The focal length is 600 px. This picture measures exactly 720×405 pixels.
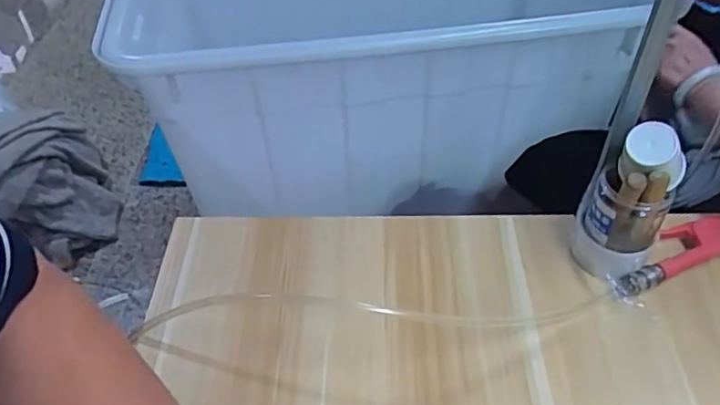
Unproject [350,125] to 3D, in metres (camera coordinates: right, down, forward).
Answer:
(-0.017, -0.137, 1.070)

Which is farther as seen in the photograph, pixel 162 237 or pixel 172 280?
pixel 162 237

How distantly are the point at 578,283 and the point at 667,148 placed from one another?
0.18 meters

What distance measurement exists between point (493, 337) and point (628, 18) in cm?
63.6

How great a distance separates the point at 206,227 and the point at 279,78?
0.31 meters

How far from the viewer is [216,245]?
2.397ft

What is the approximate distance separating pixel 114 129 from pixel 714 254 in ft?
5.61

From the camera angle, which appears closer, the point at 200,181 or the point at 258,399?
the point at 258,399

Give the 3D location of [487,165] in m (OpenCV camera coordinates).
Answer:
(0.259, -0.075, 1.226)

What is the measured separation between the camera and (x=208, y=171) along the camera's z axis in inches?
44.84

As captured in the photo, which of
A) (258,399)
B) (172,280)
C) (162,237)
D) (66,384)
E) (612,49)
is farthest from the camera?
(162,237)

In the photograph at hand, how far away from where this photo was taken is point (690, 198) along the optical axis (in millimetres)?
896

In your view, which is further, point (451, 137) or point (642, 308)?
point (451, 137)

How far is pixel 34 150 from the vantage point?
1.59m

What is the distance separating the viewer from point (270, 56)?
89.3 centimetres

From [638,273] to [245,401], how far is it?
0.44m

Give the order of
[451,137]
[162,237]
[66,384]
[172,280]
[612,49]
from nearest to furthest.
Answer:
[66,384], [172,280], [612,49], [451,137], [162,237]

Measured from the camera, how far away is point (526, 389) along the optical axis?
0.58 m

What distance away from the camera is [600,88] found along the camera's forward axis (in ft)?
3.60

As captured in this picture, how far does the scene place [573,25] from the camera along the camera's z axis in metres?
0.95

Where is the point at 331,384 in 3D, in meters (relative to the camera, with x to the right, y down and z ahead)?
(-0.028, 0.177, 0.588)

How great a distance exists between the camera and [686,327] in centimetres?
61.7

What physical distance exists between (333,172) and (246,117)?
23.1cm
